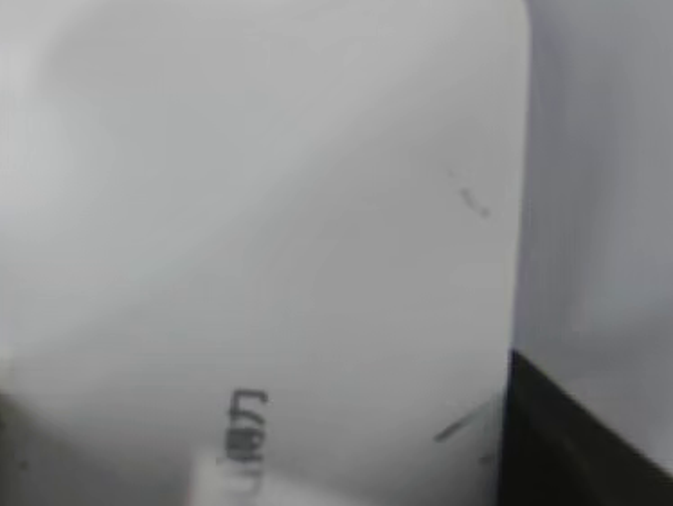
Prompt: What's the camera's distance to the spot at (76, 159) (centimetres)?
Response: 9.8 cm

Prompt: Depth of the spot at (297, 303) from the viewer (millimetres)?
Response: 102 mm

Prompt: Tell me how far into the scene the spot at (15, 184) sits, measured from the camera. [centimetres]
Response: 9.8 cm

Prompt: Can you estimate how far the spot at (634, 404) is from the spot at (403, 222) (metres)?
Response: 0.067 m

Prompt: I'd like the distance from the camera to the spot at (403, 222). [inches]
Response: 4.0 in

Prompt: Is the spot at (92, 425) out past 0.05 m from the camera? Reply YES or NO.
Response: YES

